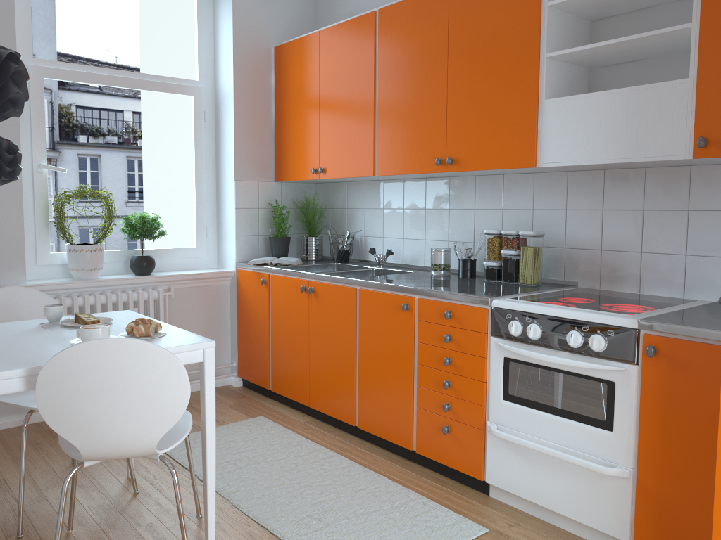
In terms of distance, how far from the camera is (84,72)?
12.4ft

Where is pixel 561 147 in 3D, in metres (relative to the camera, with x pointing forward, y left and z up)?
(2.65, -0.93, 0.49)

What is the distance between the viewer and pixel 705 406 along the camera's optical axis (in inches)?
76.8

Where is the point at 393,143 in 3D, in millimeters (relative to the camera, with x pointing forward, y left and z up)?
(3420, -286, 655)

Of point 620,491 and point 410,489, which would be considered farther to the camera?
point 410,489

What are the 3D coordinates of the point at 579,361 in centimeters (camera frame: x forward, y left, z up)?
(224, -85, -35)

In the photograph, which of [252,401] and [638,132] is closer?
[638,132]

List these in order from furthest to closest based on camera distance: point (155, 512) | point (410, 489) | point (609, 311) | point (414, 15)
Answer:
point (414, 15) > point (410, 489) > point (155, 512) > point (609, 311)

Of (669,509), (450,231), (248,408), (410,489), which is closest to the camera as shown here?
(669,509)

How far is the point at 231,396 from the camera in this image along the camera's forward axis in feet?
13.4

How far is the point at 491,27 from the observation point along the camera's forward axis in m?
2.88

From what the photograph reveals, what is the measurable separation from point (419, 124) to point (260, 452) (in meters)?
1.87

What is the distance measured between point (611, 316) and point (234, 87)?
2.90 m

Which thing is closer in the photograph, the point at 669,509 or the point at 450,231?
the point at 669,509

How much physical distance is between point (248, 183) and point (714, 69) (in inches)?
112

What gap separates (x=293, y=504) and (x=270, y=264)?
1.75 m

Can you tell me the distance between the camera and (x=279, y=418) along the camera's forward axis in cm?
367

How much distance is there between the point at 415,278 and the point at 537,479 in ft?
3.89

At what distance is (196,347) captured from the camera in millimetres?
2133

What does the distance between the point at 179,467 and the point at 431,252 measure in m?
1.71

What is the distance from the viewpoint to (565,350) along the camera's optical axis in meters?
2.30

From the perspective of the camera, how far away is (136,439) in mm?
1906

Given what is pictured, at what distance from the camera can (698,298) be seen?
102 inches
